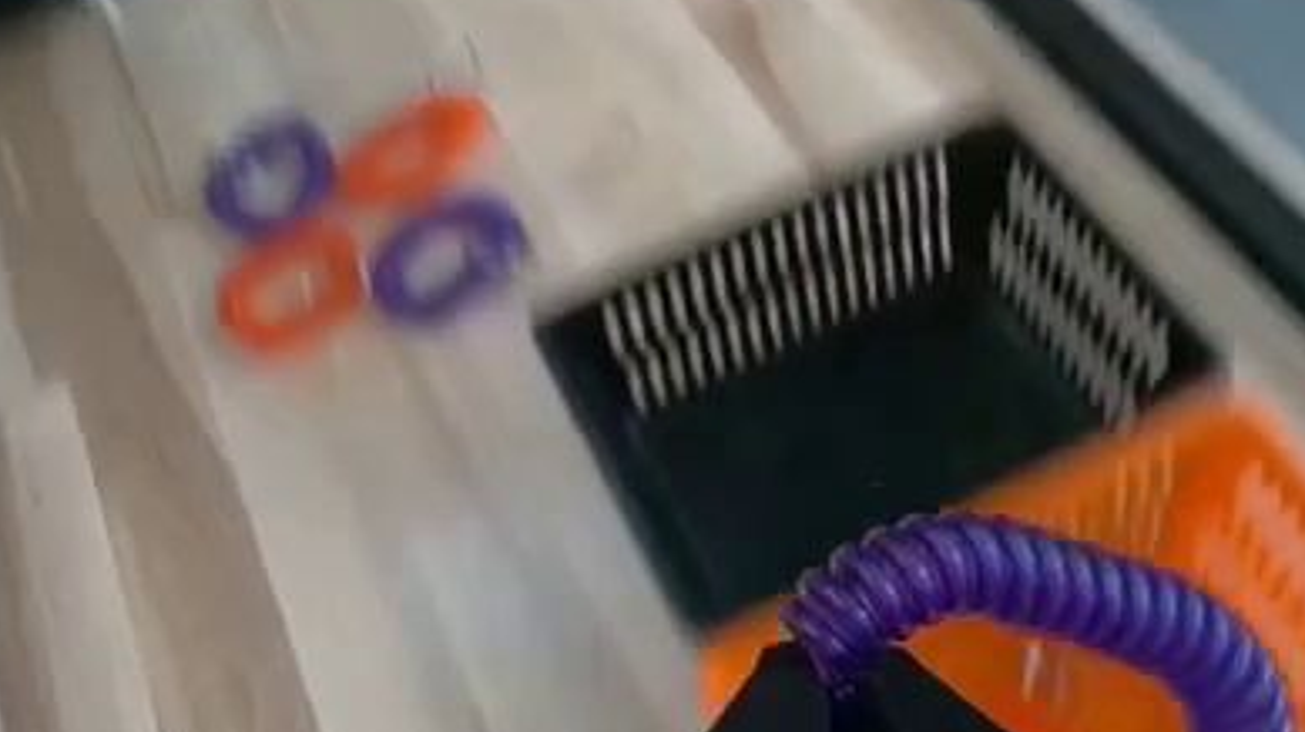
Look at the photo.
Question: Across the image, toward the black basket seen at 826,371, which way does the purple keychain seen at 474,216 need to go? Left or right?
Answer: Right.

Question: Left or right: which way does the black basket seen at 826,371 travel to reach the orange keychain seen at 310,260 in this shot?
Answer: Left.

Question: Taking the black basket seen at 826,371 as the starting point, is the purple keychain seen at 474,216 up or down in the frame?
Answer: Up.

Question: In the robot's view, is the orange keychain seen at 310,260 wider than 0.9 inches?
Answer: Yes.

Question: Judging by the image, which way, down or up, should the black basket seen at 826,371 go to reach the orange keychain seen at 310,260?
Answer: Up.

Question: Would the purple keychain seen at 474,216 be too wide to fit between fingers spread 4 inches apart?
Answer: No.

